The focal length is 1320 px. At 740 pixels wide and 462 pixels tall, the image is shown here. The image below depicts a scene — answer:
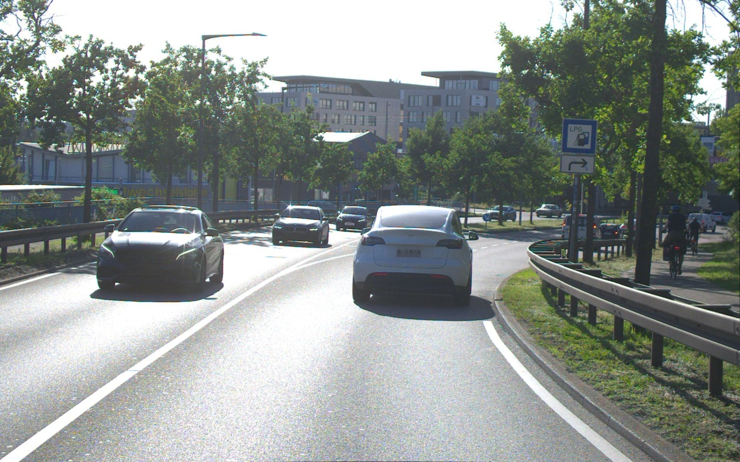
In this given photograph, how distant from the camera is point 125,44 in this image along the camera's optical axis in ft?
130

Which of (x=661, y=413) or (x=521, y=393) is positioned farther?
(x=521, y=393)

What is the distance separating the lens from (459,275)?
2025 cm

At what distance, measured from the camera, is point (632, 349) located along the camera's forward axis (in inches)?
544

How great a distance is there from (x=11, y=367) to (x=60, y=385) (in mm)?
1261

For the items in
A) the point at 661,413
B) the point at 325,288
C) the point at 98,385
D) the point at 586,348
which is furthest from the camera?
the point at 325,288

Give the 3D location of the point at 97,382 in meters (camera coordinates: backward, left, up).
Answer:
(-11.31, 2.31, -1.33)

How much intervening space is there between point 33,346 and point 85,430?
531cm

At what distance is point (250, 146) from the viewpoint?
63856 millimetres

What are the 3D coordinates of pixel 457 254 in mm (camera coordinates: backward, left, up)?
(-20287, -1379, -425)

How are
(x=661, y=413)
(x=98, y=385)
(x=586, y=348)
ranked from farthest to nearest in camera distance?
(x=586, y=348) → (x=98, y=385) → (x=661, y=413)

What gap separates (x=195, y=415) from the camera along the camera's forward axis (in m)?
9.62

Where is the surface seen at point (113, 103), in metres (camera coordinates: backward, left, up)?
(-38.69, 7.44, 3.58)

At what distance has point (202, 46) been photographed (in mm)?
65419

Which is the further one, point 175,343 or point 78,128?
point 78,128

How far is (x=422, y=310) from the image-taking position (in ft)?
66.4

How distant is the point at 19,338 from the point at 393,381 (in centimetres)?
503

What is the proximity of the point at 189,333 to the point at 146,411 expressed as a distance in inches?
234

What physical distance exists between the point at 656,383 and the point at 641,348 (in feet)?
8.72

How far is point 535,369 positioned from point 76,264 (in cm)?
1713

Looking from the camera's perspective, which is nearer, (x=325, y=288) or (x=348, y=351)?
(x=348, y=351)

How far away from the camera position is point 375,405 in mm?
10421

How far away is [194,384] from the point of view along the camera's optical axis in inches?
448
